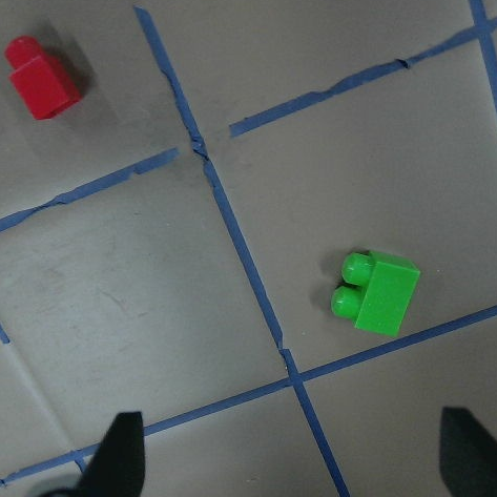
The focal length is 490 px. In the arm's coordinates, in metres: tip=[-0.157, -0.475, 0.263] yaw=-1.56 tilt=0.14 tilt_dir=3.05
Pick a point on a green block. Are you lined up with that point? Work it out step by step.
Green block: pixel (382, 281)
Going straight down, the gripper lands at: (271, 234)
Gap right in the image: about 0.091 m
Gap up in the image: about -0.034 m
Image right, in the arm's axes = (cos(yaw), sin(yaw)) = (cos(-1.56), sin(-1.56)) = (0.011, -1.000)
Image up, in the arm's axes = (-sin(yaw), cos(yaw)) = (1.000, 0.011)
Move = gap right * image right + gap up * image up = 0.091 * (0.011, -1.000) + (-0.034) * (1.000, 0.011) = (-0.033, -0.091) m
New position = tip + move = (-0.157, -0.475) + (-0.033, -0.091) = (-0.190, -0.566) m
Length of the move = sqrt((-0.033)^2 + (-0.091)^2) = 0.097 m
Lined up (within 0.02 m)? 0.097 >= 0.02, so no
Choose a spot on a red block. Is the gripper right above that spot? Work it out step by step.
Red block: pixel (42, 81)
Going straight down, the gripper lands at: (271, 234)
Gap right in the image: about -0.167 m
Gap up in the image: about 0.128 m
Image right, in the arm's axes = (cos(yaw), sin(yaw)) = (cos(-1.56), sin(-1.56)) = (0.011, -1.000)
Image up, in the arm's axes = (-sin(yaw), cos(yaw)) = (1.000, 0.011)
Move = gap right * image right + gap up * image up = -0.167 * (0.011, -1.000) + 0.128 * (1.000, 0.011) = (0.126, 0.168) m
New position = tip + move = (-0.157, -0.475) + (0.126, 0.168) = (-0.031, -0.307) m
Length of the move = sqrt(0.126^2 + 0.168^2) = 0.210 m
Lined up (within 0.02 m)? 0.210 >= 0.02, so no
